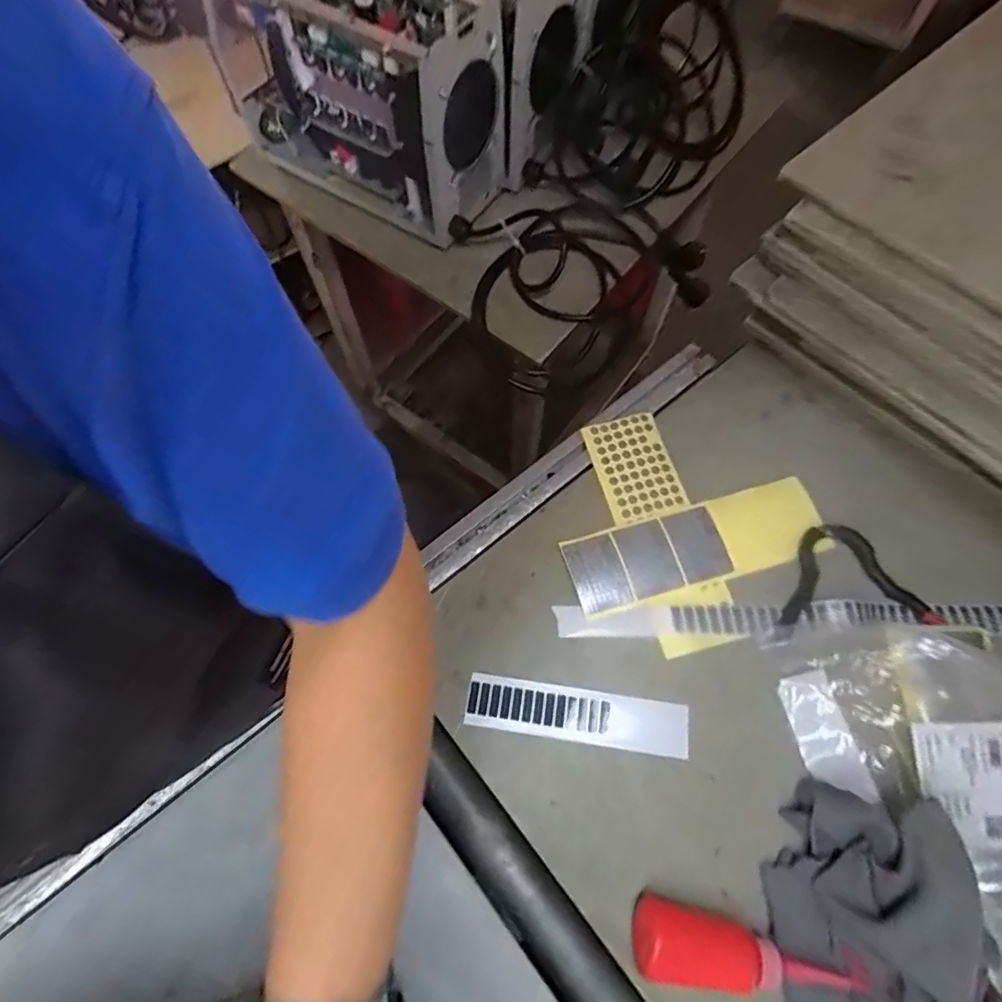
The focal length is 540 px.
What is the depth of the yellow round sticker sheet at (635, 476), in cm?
59.3
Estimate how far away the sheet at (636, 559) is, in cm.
54.6
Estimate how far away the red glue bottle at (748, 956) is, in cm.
40.4
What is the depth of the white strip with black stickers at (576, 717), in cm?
49.0
